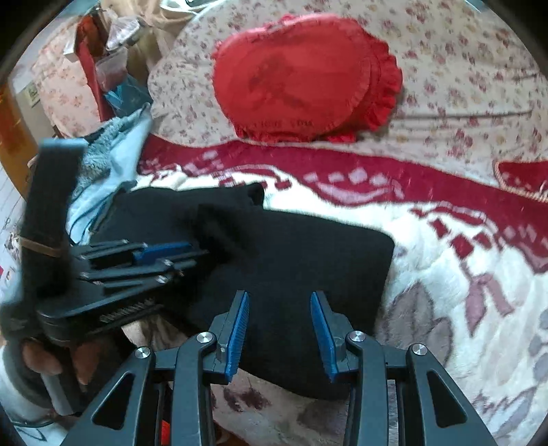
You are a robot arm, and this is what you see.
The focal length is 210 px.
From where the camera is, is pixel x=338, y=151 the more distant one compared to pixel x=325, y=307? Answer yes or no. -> yes
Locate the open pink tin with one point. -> I can't answer that: there isn't an open pink tin in the photo.
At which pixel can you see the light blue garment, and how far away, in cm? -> x=112, y=151, 42.9 centimeters
